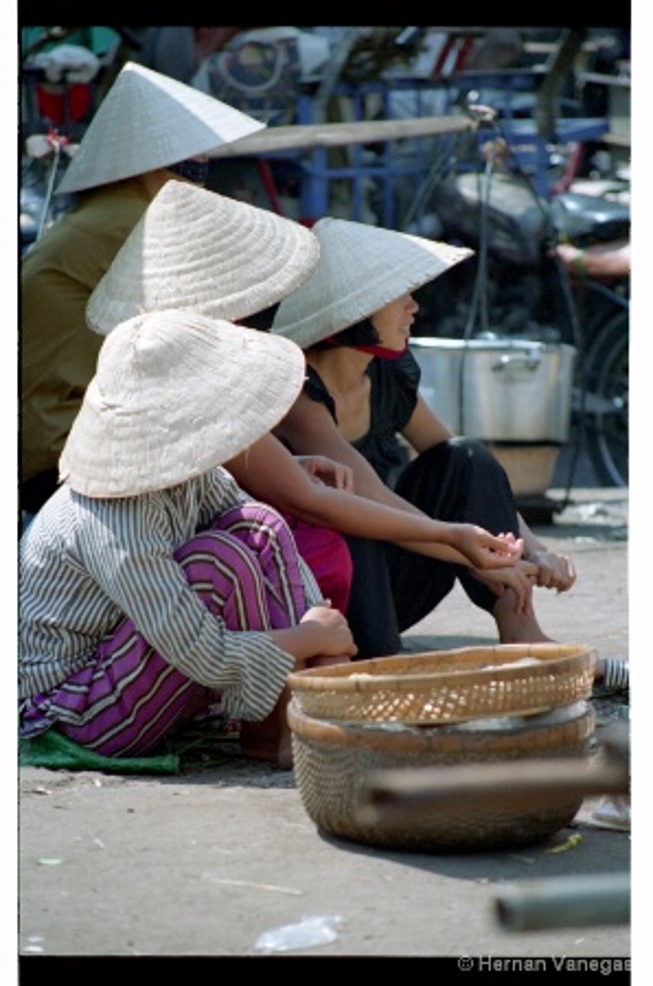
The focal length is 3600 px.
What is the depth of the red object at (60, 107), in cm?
1743.8
